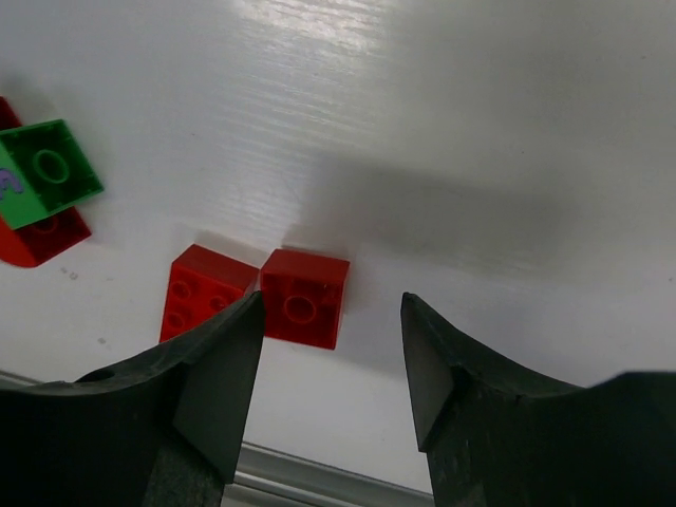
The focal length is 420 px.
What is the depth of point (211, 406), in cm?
9.4
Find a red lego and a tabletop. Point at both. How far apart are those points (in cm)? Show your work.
Red lego: pixel (303, 311), depth ≈ 16.2 cm
Tabletop: pixel (475, 127), depth ≈ 14.2 cm
Difference in the image plane ≈ 9.0 cm
Depth difference = 16.2 − 14.2 = 2.0 cm
Straight-line distance = √(difference in the image plane² + depth difference²) = √(9.0² + 2.0²) = 9.2 cm
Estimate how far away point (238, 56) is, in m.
0.144
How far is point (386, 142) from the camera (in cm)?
14.9
